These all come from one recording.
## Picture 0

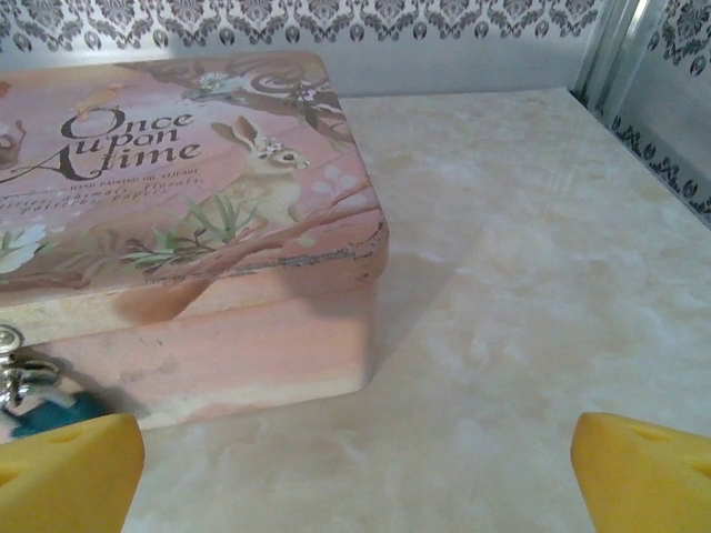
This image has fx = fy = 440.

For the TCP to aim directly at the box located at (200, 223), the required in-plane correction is 5.1 cm to the left and 2.5 cm up.
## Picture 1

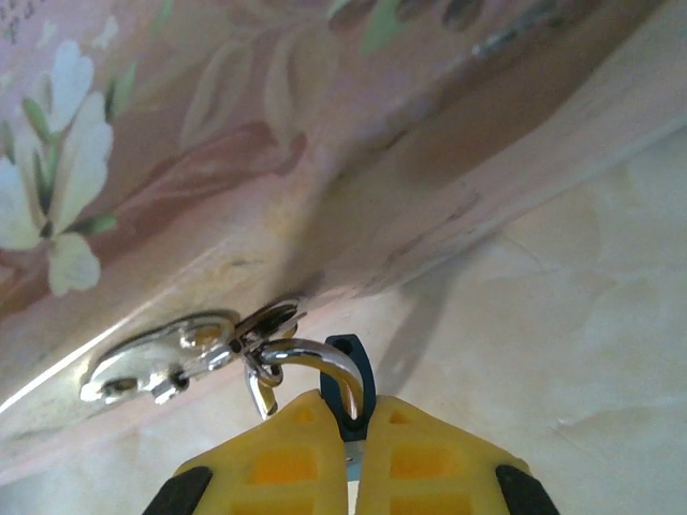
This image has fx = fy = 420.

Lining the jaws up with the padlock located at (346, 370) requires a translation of 0.0 cm to the left and 2.0 cm up.
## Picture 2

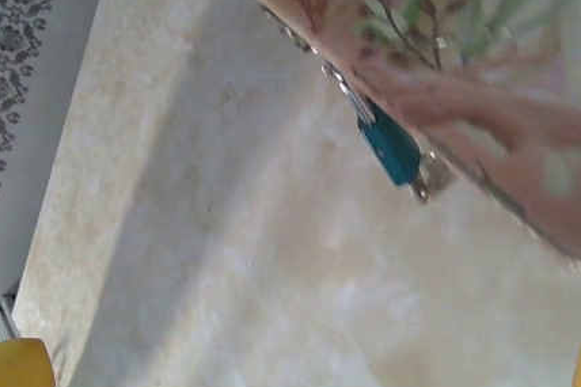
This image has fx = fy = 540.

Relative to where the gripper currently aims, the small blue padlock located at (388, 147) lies 2.4 cm to the right and 0.3 cm up.
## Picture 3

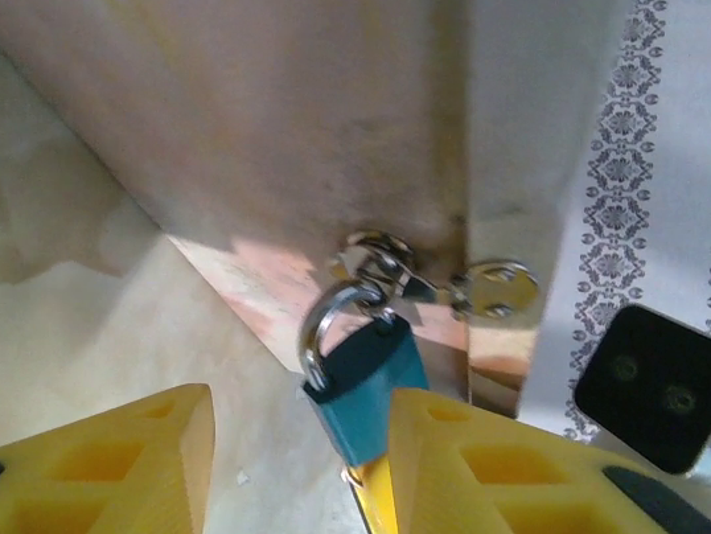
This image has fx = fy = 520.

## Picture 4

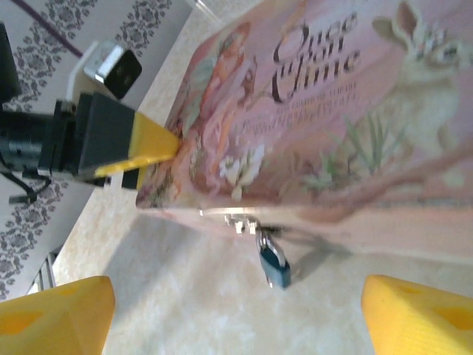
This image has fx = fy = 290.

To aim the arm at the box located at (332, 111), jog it 4.3 cm to the right and 4.4 cm up.
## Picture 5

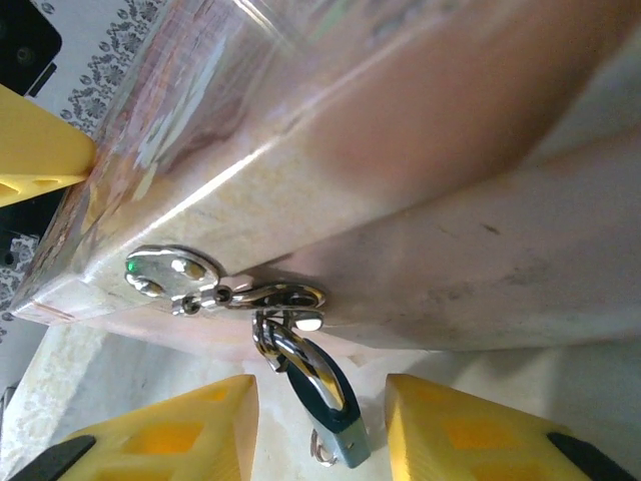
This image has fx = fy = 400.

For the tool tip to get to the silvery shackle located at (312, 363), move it 0.2 cm to the left, 1.4 cm up and 0.5 cm back.
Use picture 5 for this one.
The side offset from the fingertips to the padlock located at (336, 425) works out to 0.3 cm to the right.
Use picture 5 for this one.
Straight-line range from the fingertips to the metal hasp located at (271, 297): 3.4 cm.
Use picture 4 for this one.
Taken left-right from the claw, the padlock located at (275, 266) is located 2.3 cm to the right.
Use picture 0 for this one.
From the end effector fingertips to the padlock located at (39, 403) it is 11.8 cm.
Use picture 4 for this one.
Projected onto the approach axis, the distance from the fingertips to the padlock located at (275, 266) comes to 6.9 cm.
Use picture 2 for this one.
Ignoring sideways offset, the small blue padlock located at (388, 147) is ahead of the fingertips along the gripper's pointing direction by 8.7 cm.
